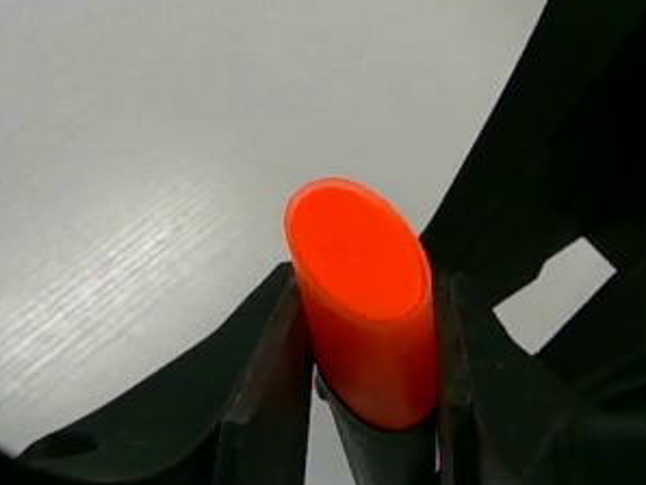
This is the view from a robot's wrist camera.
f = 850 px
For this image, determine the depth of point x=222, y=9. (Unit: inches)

22.2 in

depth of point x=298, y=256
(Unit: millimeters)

113 mm

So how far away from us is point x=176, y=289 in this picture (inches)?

19.4 in

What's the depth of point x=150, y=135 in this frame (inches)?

20.2 in

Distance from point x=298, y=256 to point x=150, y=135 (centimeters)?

41.7 cm

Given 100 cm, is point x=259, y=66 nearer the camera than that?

yes

